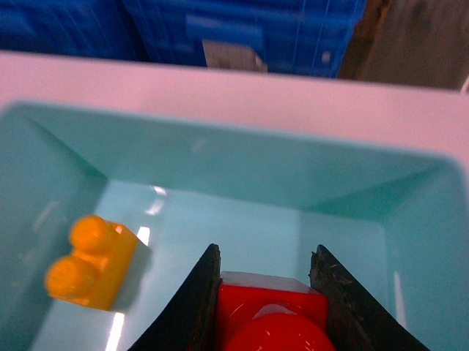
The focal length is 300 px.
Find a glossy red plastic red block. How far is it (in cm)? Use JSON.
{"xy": [267, 312], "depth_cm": 7.3}
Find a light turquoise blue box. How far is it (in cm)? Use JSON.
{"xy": [91, 164], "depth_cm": 27.7}
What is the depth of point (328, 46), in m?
0.37
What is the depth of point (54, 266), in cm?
20.7
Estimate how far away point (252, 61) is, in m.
0.41
